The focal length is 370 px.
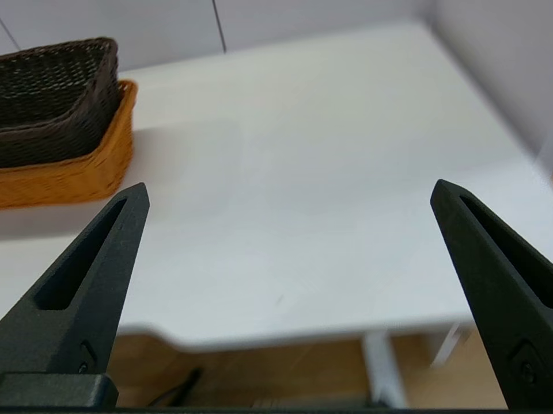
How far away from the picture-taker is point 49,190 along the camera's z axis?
0.438m

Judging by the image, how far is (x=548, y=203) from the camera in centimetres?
38.3

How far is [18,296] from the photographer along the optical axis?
380mm

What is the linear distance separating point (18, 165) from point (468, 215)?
48.9 cm

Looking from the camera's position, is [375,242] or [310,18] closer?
[375,242]

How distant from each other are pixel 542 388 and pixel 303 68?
0.630 metres

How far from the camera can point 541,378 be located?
0.078m

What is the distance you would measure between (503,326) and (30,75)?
0.647 meters

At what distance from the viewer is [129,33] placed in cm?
68.2

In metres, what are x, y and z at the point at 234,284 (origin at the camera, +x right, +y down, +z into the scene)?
(-0.042, 0.075, 0.360)

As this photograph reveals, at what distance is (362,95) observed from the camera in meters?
0.563

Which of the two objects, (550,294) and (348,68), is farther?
(348,68)

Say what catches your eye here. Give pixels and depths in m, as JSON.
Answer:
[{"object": "dark brown basket", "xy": [7, 110], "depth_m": 0.547}]

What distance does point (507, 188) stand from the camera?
1.321ft

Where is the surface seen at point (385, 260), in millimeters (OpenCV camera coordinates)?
(103, 51, 360)

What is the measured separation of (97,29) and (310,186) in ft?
1.744

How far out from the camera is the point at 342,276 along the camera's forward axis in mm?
353

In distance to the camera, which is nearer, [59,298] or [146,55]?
[59,298]
